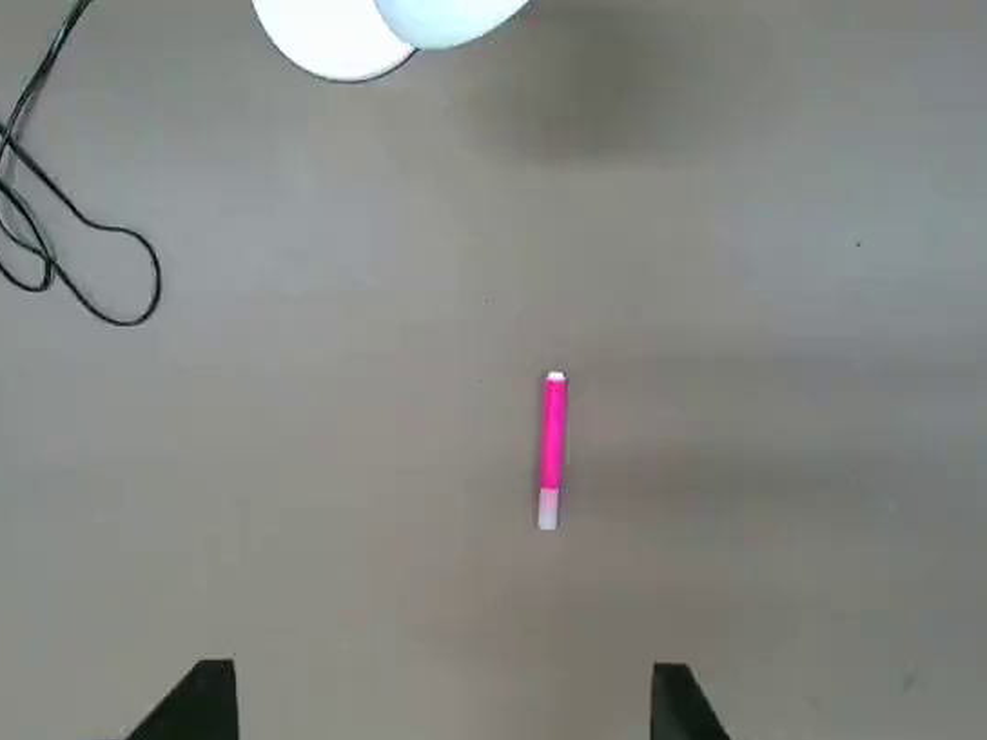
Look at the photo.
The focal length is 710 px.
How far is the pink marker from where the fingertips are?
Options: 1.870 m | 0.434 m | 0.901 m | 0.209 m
0.434 m

